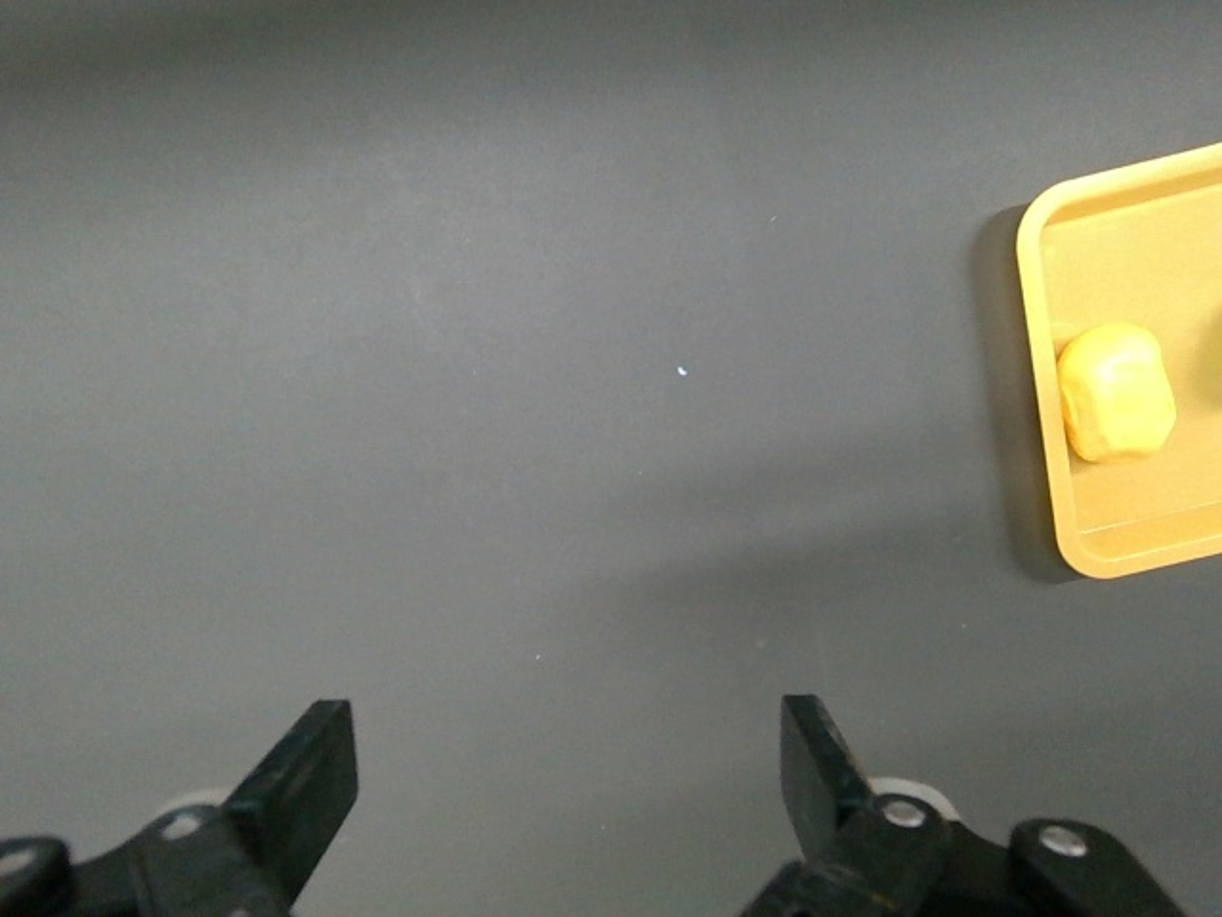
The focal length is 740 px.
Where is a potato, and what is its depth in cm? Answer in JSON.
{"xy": [1116, 390], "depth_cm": 45.2}
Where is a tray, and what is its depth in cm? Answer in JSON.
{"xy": [1041, 211], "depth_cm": 45.3}
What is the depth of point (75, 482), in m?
0.502
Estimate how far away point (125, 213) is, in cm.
47.2
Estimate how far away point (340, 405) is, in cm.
49.6
